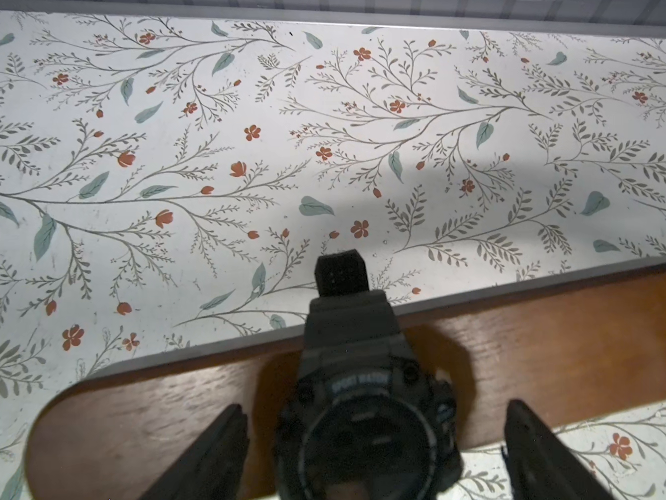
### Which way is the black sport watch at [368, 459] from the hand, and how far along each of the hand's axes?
0.1 centimeters left, 0.5 centimeters down, 0.8 centimeters back

